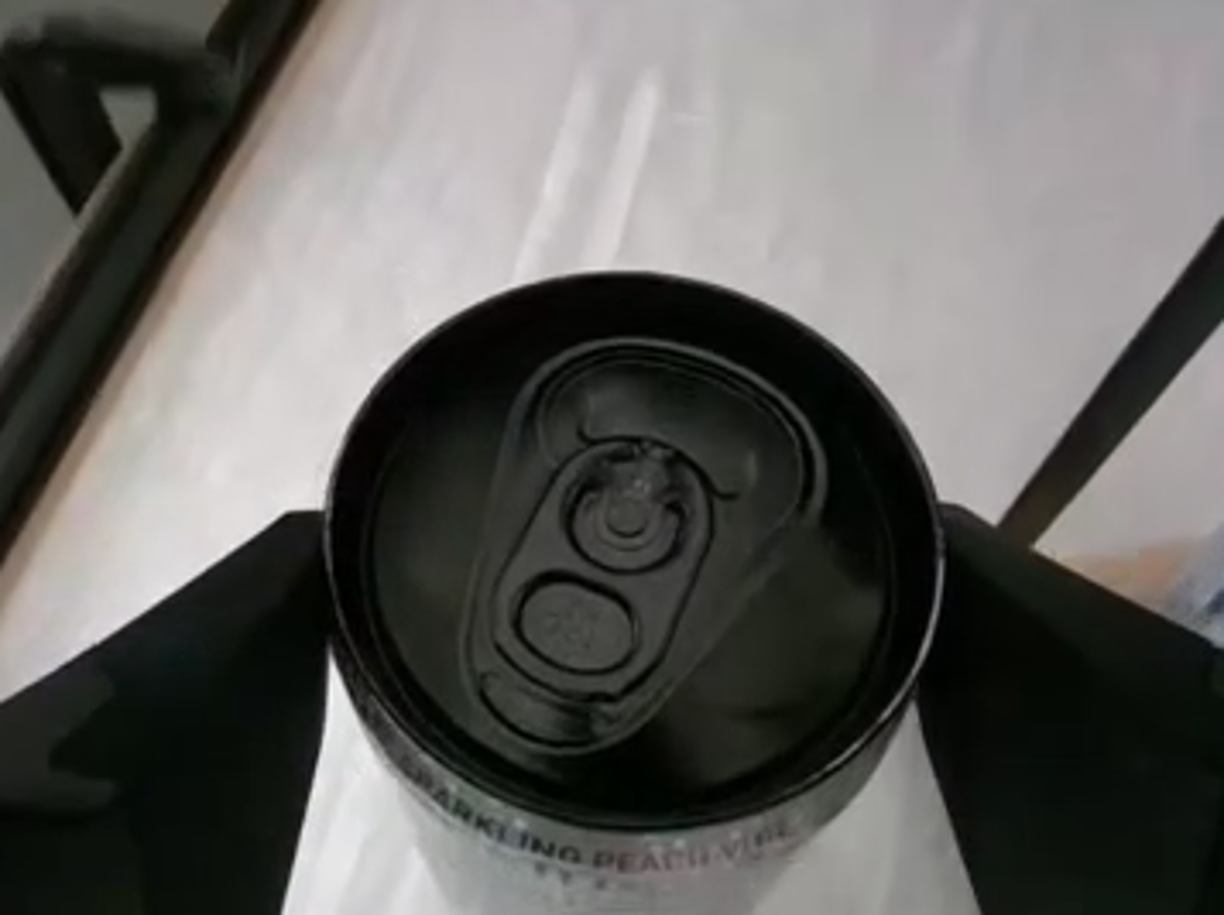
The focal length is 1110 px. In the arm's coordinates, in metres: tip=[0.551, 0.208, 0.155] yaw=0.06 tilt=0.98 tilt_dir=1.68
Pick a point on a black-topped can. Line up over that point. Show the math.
Black-topped can: at (622, 543)
Where the gripper would land: (592, 556)
Error right in the image ≈ 0.003 m
Error up in the image ≈ -0.004 m
Image right, in the arm's axes = (cos(yaw), sin(yaw)) = (cos(0.06), sin(0.06)) = (0.998, 0.060)
Image up, in the arm's axes = (-sin(yaw), cos(yaw)) = (-0.060, 0.998)
Move = error right × image right + error up × image up = 0.003 × (0.998, 0.060) + (-0.004) × (-0.060, 0.998) = (0.003, -0.004) m
Goal = tip + move = (0.551, 0.208) + (0.003, -0.004) = (0.554, 0.204) m
Length of the move = √(0.003² + (-0.004)²) = 0.005 m
Lined up to begin with (within 0.02 m)? 0.005 < 0.02, so yes
